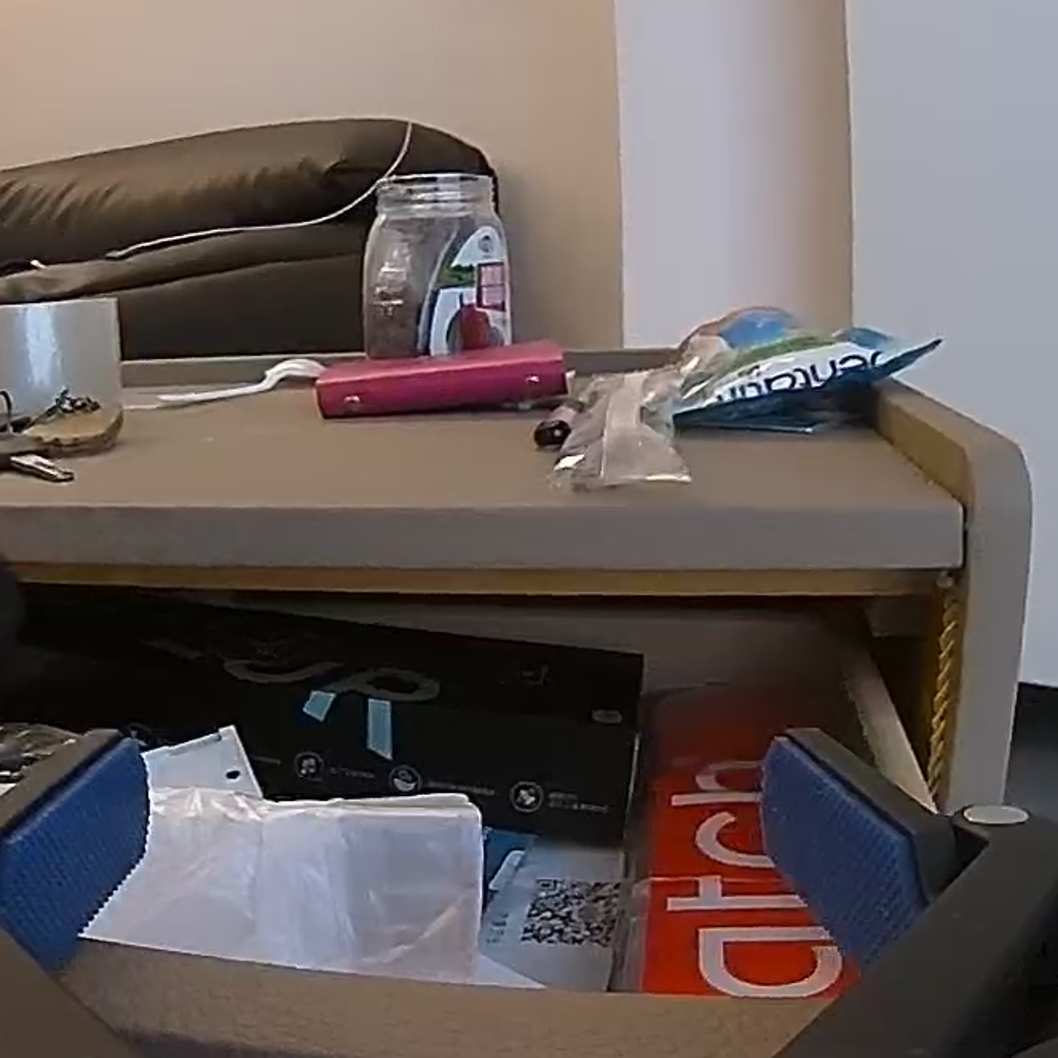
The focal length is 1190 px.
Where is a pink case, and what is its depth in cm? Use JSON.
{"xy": [525, 374], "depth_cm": 49.0}
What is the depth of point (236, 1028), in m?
0.111
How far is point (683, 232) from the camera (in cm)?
122.2
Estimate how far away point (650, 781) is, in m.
0.334
